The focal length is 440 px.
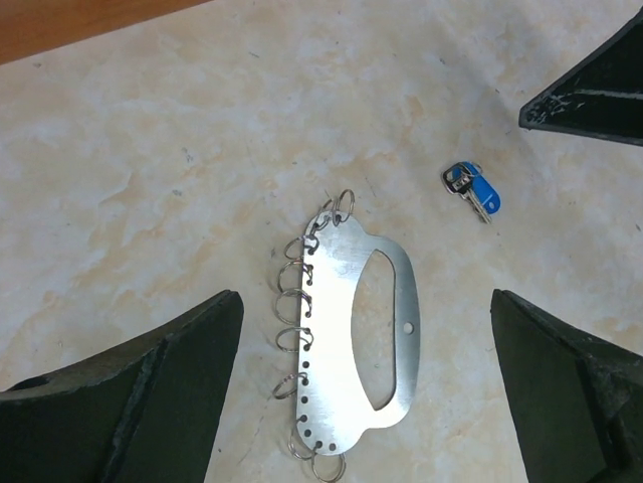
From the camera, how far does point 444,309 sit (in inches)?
11.87

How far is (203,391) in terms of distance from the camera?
0.117 m

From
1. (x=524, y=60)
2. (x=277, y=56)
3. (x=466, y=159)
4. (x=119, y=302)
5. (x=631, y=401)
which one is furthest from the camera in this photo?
(x=524, y=60)

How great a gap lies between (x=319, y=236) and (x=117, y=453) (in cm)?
21.9

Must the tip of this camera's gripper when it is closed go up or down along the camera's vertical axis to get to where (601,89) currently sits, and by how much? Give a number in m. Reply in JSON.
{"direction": "up", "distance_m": 0.103}

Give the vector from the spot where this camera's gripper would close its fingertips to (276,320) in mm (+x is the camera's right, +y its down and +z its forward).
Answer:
(-42, 29, 123)

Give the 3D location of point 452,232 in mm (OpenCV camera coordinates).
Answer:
(99, -6, 319)

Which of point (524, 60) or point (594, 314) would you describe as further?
point (524, 60)

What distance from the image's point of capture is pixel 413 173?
1.059 ft

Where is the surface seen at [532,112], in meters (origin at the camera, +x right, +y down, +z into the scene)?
(0.128, -0.078, 0.250)

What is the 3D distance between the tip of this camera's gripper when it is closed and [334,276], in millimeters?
138

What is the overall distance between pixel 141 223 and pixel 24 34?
0.122 metres

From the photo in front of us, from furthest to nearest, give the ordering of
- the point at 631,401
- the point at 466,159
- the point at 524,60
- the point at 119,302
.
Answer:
the point at 524,60 → the point at 466,159 → the point at 119,302 → the point at 631,401

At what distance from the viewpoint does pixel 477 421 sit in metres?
0.287

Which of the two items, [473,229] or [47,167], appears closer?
[47,167]

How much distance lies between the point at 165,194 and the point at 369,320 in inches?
5.90

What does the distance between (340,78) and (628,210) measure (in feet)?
0.951

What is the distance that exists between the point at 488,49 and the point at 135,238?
0.330m

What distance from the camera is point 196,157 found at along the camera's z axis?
28.4 centimetres

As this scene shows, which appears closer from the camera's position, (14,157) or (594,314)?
(14,157)

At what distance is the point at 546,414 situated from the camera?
0.098 meters

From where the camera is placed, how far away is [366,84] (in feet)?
1.088

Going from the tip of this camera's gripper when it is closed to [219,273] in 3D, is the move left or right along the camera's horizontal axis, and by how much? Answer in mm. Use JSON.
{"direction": "left", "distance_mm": 76}

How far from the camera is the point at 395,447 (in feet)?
0.884

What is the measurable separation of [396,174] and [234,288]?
0.142m

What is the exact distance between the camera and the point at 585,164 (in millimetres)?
373

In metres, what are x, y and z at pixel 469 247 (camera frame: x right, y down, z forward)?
(0.113, 0.004, 0.319)
